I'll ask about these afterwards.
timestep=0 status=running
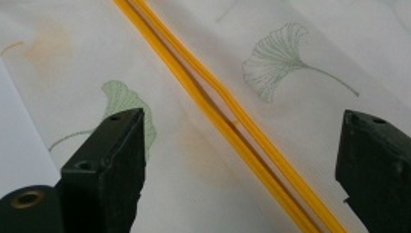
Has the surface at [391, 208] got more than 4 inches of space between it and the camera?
Nope.
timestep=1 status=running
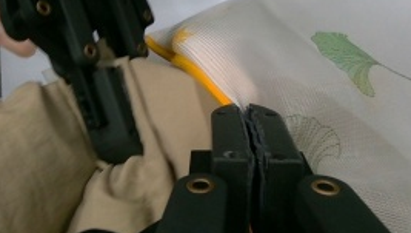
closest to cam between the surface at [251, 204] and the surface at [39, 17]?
surface at [251, 204]
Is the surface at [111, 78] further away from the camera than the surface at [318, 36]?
Nope.
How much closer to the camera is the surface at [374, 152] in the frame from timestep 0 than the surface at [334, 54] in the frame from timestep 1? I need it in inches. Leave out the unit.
7.7
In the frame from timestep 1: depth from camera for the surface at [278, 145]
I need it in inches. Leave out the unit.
3.3
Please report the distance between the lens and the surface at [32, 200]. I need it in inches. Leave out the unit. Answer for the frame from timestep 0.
2.6
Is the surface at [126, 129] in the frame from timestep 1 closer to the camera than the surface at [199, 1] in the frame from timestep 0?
Yep.
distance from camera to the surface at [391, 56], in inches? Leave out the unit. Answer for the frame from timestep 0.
7.0
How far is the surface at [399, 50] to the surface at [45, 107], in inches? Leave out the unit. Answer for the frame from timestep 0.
8.0
